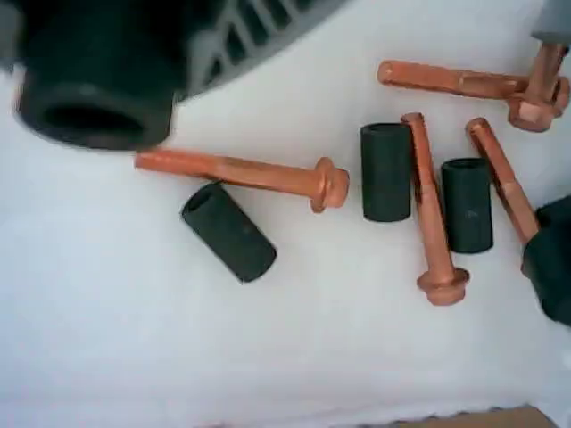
The depth at the point at (522, 291) is 0.259 metres.
The estimated depth of the point at (528, 324) from the camera is 0.255 metres.
The range from the camera to the point at (549, 397) is 0.244 metres.
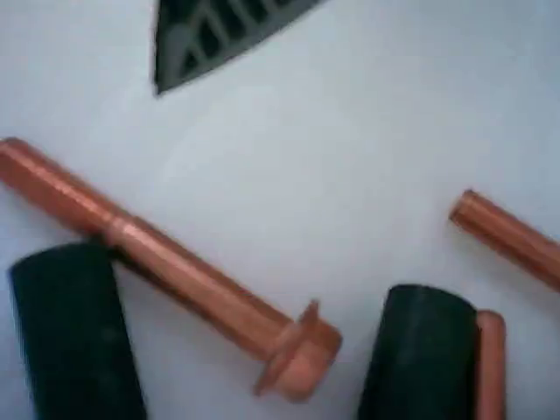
The depth at the point at (3, 40) is 0.169 metres.
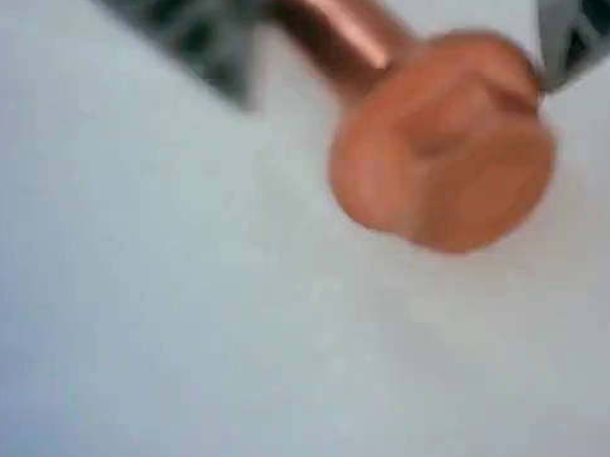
The depth at the point at (342, 419) is 0.173 metres.
